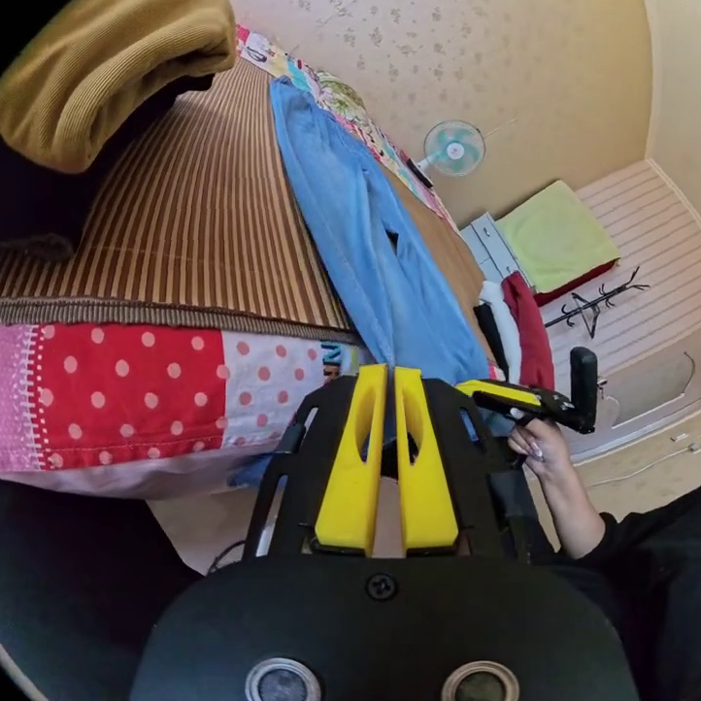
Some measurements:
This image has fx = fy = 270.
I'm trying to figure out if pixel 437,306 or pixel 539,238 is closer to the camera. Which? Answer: Pixel 437,306
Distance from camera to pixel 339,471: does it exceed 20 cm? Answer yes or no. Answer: No
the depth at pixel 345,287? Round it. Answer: 28 cm
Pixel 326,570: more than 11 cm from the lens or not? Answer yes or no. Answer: No
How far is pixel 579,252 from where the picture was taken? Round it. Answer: 169 cm
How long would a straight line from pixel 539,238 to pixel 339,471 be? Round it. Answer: 267 cm
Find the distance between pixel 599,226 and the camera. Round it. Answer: 155 cm
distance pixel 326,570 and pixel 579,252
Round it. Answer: 264 cm
